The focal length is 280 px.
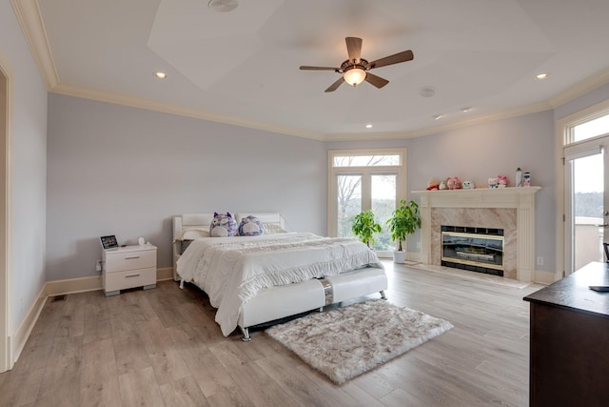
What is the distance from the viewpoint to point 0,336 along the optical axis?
6.49 ft

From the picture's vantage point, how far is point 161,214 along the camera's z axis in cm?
441

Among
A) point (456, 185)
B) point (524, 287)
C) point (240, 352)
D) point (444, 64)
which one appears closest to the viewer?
point (240, 352)

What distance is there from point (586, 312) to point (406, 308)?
2.14 m

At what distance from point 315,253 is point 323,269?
198 millimetres

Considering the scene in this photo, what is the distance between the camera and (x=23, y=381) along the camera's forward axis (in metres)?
1.88

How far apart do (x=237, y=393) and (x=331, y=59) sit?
3.25 metres

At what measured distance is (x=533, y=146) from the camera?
14.7 feet

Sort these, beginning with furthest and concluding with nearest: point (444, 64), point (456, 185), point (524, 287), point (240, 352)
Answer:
point (456, 185) → point (524, 287) → point (444, 64) → point (240, 352)

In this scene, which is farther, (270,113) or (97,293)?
(270,113)

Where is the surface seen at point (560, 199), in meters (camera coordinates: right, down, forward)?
(3.72, -0.06, 4.13)

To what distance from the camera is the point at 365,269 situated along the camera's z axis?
3.51m

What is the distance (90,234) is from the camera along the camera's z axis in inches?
153

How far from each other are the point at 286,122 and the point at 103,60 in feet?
9.81

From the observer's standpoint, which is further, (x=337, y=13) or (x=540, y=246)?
(x=540, y=246)

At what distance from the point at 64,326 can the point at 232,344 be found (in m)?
1.73

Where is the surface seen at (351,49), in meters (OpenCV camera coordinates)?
(0.43, -1.41, 2.60)

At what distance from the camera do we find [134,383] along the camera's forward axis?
1875 mm

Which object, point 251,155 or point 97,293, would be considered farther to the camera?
point 251,155

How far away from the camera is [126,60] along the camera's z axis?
10.2ft

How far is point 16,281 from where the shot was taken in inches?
91.3

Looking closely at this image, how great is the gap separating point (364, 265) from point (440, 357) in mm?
1421

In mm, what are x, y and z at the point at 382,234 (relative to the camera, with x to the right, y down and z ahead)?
(1693, 685, 6211)
